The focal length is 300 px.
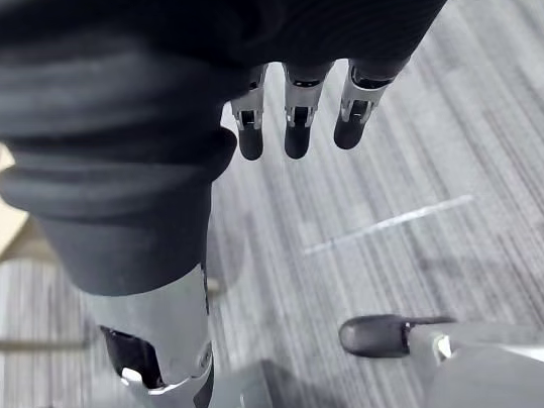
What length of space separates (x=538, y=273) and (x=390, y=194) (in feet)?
0.847

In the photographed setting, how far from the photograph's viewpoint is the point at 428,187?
58.1 centimetres

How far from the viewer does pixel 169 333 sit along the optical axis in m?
0.069

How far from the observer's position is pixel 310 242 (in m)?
0.622

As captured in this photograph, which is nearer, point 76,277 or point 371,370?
point 76,277

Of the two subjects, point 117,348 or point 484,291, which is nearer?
point 117,348

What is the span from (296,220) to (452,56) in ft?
1.514

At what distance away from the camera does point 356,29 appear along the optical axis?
64mm

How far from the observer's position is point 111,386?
0.697m

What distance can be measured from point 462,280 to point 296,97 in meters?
0.510

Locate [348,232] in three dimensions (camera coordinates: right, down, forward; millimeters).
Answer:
(151, 57, 602)

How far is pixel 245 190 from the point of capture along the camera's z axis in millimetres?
717

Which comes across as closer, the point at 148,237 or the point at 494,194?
the point at 148,237

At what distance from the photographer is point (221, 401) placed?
0.396 m

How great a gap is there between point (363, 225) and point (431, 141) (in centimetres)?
20.8

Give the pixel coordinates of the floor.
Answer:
(435, 120)

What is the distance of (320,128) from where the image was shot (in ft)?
2.298

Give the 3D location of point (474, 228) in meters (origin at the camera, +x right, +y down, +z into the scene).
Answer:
(0.349, 0.043, 0.532)
